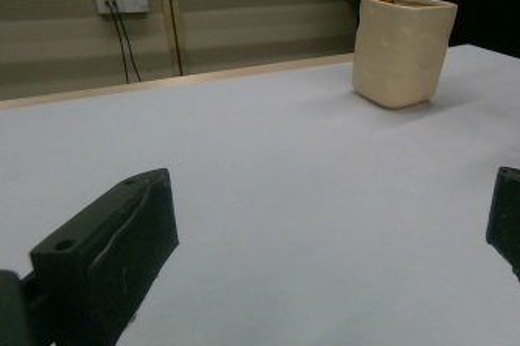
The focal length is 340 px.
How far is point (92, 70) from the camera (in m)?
1.30
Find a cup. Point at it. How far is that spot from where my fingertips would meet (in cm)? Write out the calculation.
Where the fingertips would meet: pixel (326, 181), depth ≈ 11.4 cm
Cup: pixel (402, 47), depth ≈ 33.9 cm
Forward = object depth - fingertip depth = 33.9 - 11.4 = 22.5 cm
Right of the fingertips ≈ 9.6 cm
Down from the fingertips ≈ -12.0 cm
Straight-line distance = sqrt(forward^2 + right^2 + down^2) = sqrt(22.5^2 + 9.6^2 + (-12.0)^2) = 27.2 cm
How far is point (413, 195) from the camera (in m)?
0.25
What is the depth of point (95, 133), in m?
0.31
